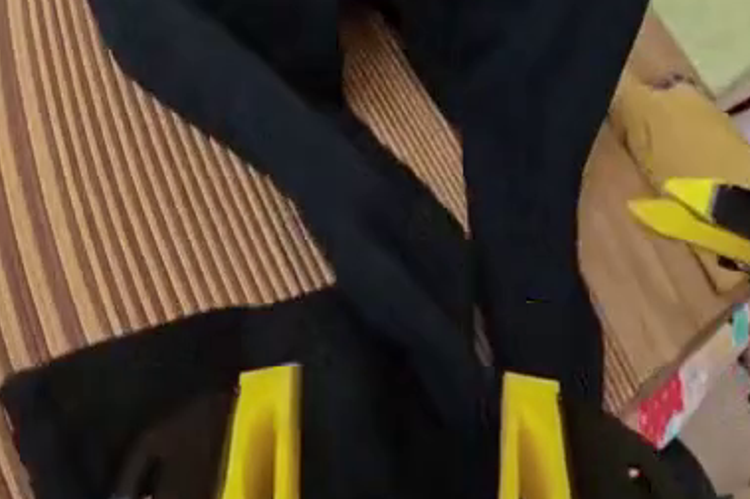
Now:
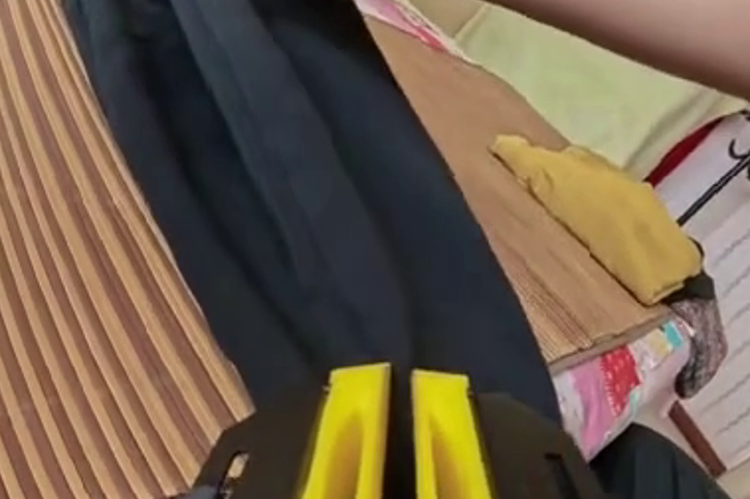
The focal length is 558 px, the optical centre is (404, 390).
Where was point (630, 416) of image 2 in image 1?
[667, 418]
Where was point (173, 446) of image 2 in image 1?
out of view
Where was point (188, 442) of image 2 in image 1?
out of view
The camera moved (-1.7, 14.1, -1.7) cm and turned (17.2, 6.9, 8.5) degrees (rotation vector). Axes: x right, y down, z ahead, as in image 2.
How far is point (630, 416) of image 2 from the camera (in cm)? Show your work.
Same point in image 1: (667, 418)
Lens distortion: too large to triangulate
Estimated depth ~ 61.1 cm
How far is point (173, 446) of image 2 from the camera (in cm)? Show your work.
Same point in image 1: out of view, so can't triangulate
Estimated depth ~ 18.5 cm
